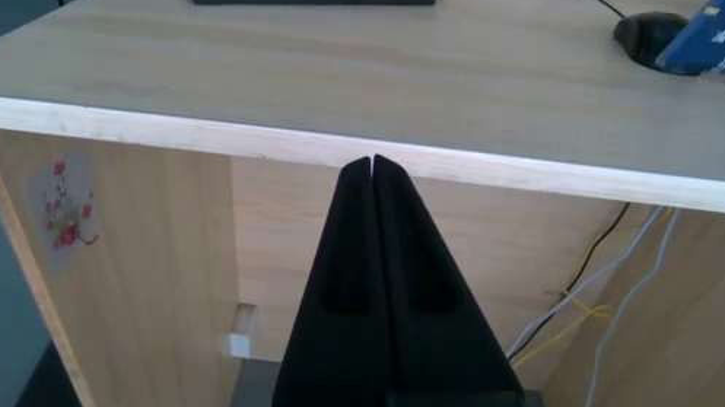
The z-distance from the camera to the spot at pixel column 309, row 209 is 31.5 inches.
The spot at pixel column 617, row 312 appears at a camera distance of 34.6 inches.
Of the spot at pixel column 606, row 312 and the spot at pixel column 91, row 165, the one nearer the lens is the spot at pixel column 91, row 165.
